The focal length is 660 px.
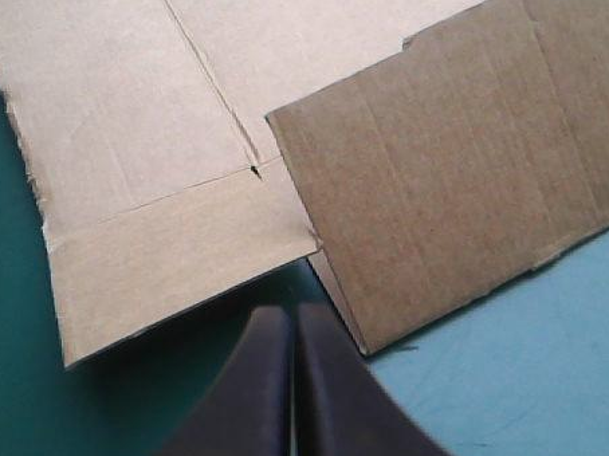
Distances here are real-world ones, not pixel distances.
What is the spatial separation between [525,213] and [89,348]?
0.544 ft

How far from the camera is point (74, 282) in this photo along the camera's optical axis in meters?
0.256

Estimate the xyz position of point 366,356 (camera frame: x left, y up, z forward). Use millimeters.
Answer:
(-23, -47, 251)

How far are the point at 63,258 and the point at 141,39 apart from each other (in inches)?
5.28

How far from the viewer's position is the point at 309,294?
0.871 ft

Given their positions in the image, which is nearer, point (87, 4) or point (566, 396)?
point (566, 396)

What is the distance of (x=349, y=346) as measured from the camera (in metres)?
0.102

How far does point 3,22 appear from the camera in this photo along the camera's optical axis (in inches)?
14.19

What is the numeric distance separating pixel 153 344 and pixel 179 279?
34 mm

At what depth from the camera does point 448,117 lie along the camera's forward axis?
24.4 cm

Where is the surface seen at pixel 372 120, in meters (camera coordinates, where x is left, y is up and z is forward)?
(-0.024, 0.039, 0.236)

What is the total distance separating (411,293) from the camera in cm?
24.9

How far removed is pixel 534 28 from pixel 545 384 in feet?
0.426

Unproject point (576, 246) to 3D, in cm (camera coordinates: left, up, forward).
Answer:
(-10.7, -0.7, 26.7)

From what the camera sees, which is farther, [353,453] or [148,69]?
[148,69]

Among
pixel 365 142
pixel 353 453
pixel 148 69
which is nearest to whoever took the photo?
pixel 353 453

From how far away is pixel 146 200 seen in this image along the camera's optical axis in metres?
0.293

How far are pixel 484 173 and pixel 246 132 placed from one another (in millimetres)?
113

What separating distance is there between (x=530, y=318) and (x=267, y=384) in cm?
18.6

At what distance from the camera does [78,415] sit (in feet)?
0.818

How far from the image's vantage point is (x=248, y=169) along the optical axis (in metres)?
0.296

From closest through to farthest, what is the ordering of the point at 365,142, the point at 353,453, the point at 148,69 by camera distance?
the point at 353,453 → the point at 365,142 → the point at 148,69
